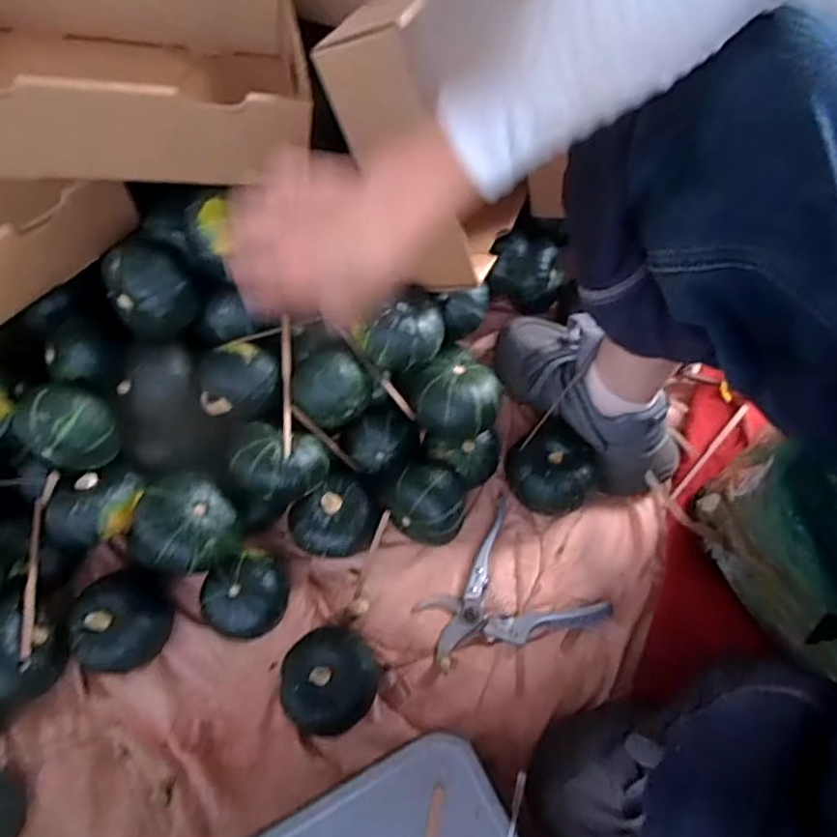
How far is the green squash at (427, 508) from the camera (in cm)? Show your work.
Edges: (427, 461), (427, 545)
Actual size ≈ 9.1 cm
Size in the image = 545 − 461 = 84 px
Focal length ≈ 580 px
Distance = focal length × actual size / size in the image = 580 × 9.1 / 84 = 62.8 cm
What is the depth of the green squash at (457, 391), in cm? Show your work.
Edges: (456, 351), (456, 441)
Actual size ≈ 9.8 cm
Size in the image = 441 − 351 = 90 px
Distance = focal length × actual size / size in the image = 580 × 9.8 / 90 = 63.2 cm
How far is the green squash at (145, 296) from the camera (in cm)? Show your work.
Edges: (121, 244), (180, 336)
Actual size ≈ 10.7 cm
Size in the image = √((180 − 121)² + (336 − 244)²) = 109 px
Distance = focal length × actual size / size in the image = 580 × 10.7 / 109 = 56.9 cm
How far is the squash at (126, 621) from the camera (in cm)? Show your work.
Edges: (67, 622), (173, 621)
Actual size ≈ 10.6 cm
Size in the image = √((173 − 67)² + (622 − 621)²) = 106 px
Distance = focal length × actual size / size in the image = 580 × 10.6 / 106 = 58.0 cm
